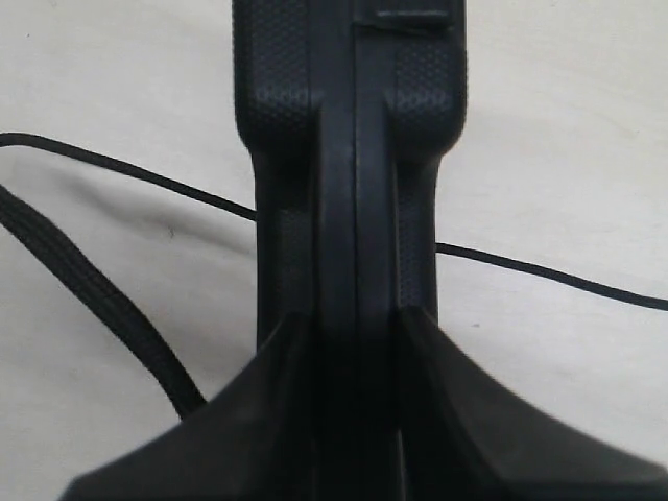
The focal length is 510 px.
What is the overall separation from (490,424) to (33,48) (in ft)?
1.200

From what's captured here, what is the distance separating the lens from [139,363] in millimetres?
323

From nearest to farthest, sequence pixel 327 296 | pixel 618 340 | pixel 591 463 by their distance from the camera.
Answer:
1. pixel 591 463
2. pixel 327 296
3. pixel 618 340

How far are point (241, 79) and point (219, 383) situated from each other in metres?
0.248

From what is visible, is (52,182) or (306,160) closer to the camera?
(306,160)

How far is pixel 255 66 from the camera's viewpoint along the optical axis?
115 mm

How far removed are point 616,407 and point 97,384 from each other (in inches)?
12.62

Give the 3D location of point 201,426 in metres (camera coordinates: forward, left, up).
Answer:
(0.071, 0.018, -0.027)

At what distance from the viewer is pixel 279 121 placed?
115 millimetres

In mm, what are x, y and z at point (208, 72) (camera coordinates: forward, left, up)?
(328, 79, 99)

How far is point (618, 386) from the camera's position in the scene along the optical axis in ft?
1.049

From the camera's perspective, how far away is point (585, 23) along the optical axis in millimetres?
328

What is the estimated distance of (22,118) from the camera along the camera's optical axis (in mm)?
330

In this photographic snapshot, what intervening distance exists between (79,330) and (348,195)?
0.277 m

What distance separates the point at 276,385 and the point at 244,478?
0.091ft

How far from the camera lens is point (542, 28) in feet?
1.077

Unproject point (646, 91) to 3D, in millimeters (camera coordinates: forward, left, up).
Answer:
(326, -197, 86)

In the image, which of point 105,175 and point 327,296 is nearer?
point 327,296

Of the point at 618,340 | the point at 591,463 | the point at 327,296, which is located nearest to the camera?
the point at 591,463

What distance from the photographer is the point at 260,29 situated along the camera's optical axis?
4.55 inches

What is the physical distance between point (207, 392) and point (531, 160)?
0.249m

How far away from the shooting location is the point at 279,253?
0.133 metres
